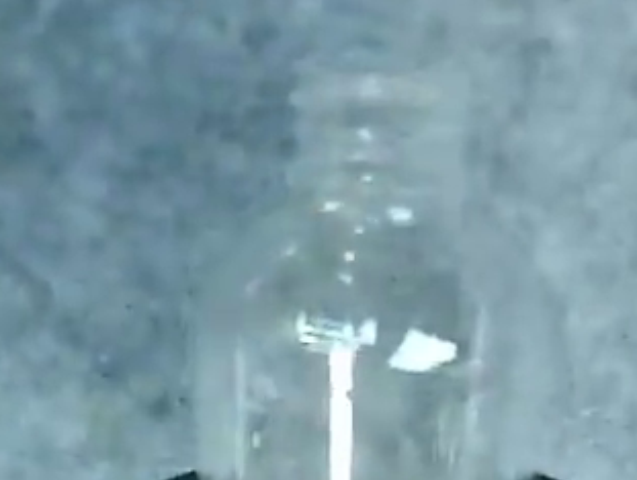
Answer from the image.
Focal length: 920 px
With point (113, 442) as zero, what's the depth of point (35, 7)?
-2.2 cm
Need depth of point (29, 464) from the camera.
13.1 cm
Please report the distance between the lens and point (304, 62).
10.4 cm
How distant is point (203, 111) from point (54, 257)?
2.8 cm
